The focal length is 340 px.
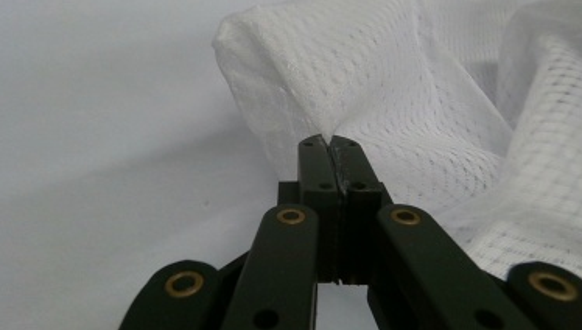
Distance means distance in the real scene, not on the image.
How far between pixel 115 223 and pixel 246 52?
0.245 ft

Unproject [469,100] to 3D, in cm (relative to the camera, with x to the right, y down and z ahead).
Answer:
(10.0, -3.6, 18.8)

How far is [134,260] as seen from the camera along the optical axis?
11.3 cm

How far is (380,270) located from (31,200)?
0.110m

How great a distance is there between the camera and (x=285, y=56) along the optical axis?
0.387ft

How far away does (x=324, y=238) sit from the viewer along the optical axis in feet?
0.264

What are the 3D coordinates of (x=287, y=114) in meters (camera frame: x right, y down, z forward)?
(-0.001, -0.018, 0.123)

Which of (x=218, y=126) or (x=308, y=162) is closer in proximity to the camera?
(x=308, y=162)

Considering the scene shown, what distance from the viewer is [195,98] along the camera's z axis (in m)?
0.143

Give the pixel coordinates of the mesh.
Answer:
(329,131)

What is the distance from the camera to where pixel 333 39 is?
138mm

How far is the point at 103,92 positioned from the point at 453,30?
0.680 ft

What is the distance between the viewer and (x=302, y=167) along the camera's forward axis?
0.091 m

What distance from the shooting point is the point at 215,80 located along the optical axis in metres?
0.150

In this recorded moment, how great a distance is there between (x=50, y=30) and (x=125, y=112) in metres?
0.046

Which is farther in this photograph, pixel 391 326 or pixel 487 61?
pixel 487 61

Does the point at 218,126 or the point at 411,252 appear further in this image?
the point at 218,126

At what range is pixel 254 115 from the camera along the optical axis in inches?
5.09
